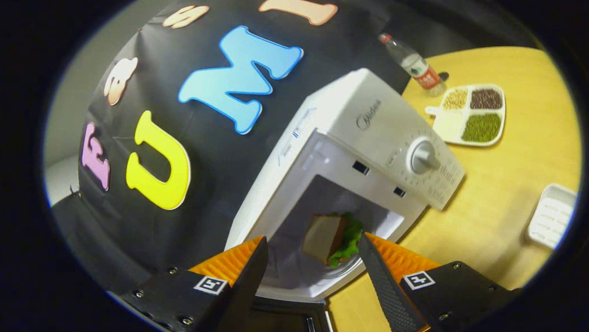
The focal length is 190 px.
[INFO] camera depth of point (206,156) (m): 0.489
[INFO] camera depth of point (405,171) (m): 0.161
[INFO] camera depth of point (235,210) (m): 0.528
[INFO] camera depth of point (379,47) (m): 0.440
[INFO] camera depth of point (297,48) (m): 0.443
